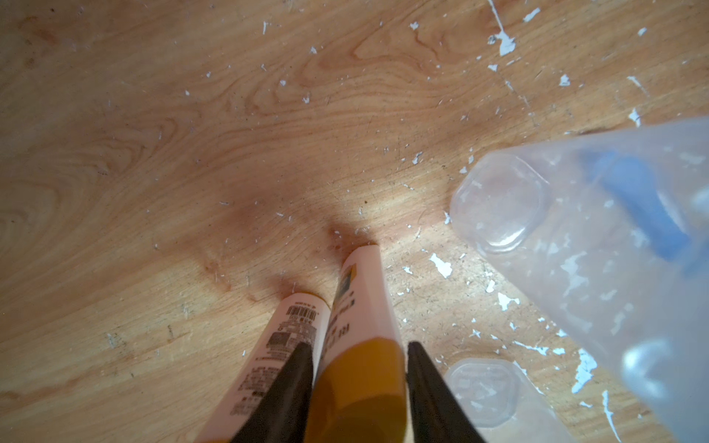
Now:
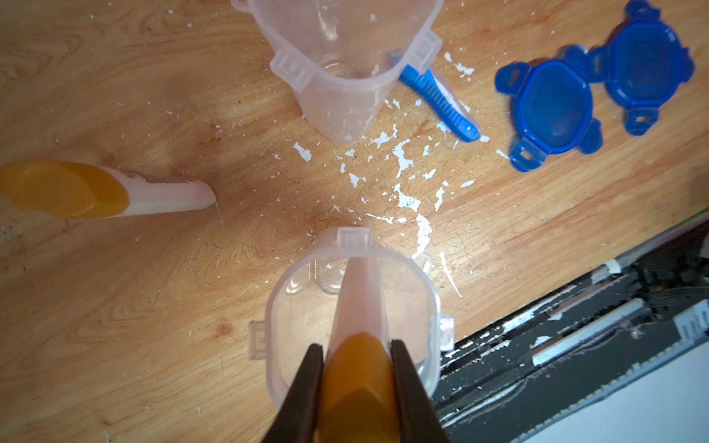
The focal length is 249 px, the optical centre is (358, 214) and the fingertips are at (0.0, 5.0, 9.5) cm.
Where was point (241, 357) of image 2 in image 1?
out of view
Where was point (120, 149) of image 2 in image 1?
[223, 256]
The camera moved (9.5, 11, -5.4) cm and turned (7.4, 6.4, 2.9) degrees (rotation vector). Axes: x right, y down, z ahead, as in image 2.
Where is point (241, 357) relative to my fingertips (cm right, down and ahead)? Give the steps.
Same point in image 1: out of view, so can't triangulate
Depth ≈ 23.9 cm
Right of the camera ≈ -11.3 cm
Down from the camera ≈ 12.9 cm
From the fingertips = (right, down, depth) - fingertips = (-11.3, 12.9, 23.9) - (0.0, 5.0, 9.5) = (-11.3, 7.9, 14.4) cm
Would closing now pinch that exact spot? no
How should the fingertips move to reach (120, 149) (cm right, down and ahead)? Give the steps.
Same point in image 1: (223, 256)
Lens distortion: small
Without the rotation = (223, 256) rotated by (-7.4, -6.4, -2.9) degrees = (182, 303)
Disparity in y = 303 - 149 = 154 px
Pixels from centre = 303 - 214 = 89 px
Depth = (focal length · move down - pixels from centre · move ahead) / disparity = (249 · 11 - 89 · (-5.4)) / 154 = (2739 - (-480.6)) / 154 = 3219.6 / 154 = 20.9 cm
Right of the camera ≈ -20.1 cm
Down from the camera ≈ -5.1 cm
From the fingertips = (right, down, depth) - fingertips = (-20.1, -5.1, 20.9) - (0.0, 5.0, 9.5) = (-20.1, -10.1, 11.4) cm
Would closing now pinch that exact spot? no
